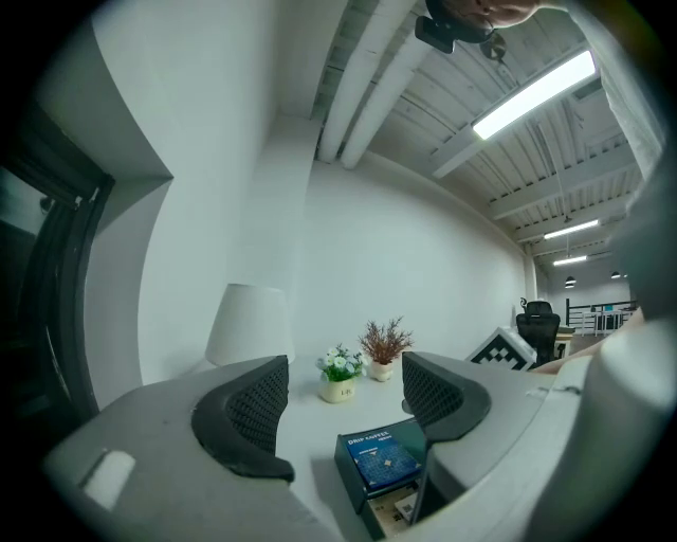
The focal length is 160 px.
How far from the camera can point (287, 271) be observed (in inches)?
36.04

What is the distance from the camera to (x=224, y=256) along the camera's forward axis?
0.75 metres

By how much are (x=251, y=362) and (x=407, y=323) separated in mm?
1550

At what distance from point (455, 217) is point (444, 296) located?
1087mm

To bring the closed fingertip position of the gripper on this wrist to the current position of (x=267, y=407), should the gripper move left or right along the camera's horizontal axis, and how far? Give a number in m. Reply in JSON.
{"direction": "left", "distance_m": 0.044}

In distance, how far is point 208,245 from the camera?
1.830 ft

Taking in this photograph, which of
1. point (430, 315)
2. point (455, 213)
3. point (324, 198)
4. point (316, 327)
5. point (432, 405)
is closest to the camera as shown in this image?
point (432, 405)

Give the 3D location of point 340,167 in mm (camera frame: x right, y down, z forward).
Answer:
(4, -1000, 1360)

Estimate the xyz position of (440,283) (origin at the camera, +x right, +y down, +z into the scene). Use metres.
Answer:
(1.099, 0.116, 1.569)

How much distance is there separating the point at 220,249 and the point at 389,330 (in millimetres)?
908

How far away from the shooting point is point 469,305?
1.71 meters

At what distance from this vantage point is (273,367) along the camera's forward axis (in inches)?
2.85

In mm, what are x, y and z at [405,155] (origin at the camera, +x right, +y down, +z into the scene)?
(754, -1346, 1506)

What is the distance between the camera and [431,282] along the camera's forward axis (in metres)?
1.53

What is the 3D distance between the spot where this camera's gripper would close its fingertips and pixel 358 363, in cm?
45.9

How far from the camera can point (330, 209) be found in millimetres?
1284

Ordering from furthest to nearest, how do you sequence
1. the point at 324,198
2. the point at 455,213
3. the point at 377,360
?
the point at 455,213 > the point at 324,198 > the point at 377,360

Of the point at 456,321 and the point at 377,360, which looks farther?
the point at 456,321

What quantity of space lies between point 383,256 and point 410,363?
136.6 centimetres

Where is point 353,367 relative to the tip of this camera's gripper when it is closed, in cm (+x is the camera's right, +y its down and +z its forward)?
(3.8, 25.7, 36.3)

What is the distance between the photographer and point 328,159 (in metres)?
1.30

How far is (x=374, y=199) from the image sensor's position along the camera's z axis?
4.673 feet

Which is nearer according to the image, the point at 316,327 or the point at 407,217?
the point at 316,327

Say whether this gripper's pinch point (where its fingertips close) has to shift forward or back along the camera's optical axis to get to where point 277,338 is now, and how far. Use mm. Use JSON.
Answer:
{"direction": "forward", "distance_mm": 195}

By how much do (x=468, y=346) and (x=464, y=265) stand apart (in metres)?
1.08

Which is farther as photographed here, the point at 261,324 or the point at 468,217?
the point at 468,217

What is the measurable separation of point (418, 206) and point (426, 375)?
1.90 metres
